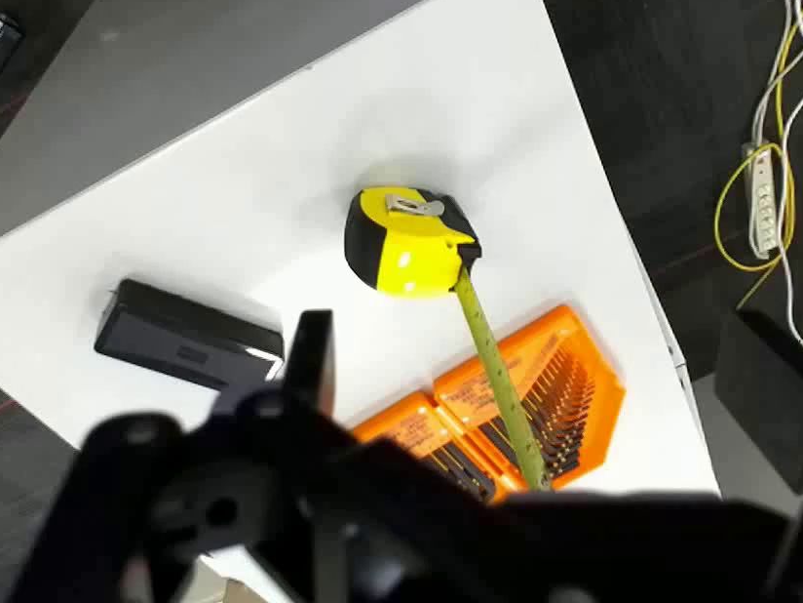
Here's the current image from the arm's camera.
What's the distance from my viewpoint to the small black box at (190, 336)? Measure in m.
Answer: 0.487
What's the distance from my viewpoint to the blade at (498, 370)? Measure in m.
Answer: 0.355
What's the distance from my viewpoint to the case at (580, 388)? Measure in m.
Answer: 0.598
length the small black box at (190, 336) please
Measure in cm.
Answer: 11.9
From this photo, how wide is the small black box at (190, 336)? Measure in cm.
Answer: 5.5
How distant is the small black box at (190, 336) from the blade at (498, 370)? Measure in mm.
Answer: 231
